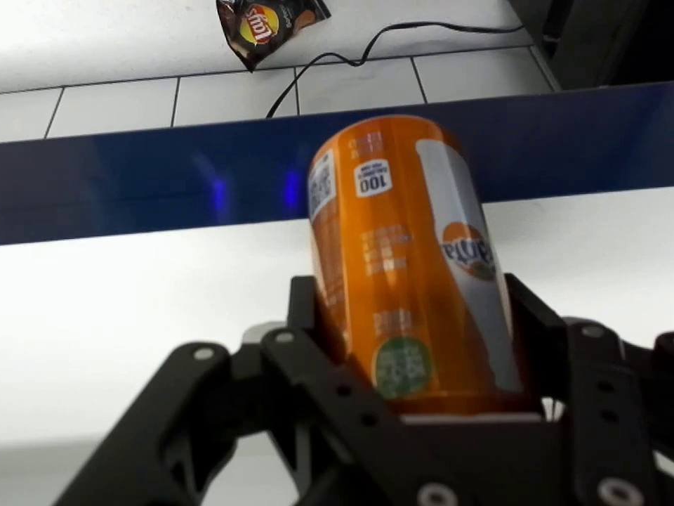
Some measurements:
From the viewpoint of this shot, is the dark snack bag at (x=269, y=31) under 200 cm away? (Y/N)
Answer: Y
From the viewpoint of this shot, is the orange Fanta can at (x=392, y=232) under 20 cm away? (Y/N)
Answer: Y
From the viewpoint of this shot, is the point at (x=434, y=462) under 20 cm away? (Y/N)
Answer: Y
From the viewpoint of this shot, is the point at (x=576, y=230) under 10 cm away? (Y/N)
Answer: N
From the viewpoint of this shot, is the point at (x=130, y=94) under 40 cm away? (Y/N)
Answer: N
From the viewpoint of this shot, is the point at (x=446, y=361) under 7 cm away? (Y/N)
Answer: N
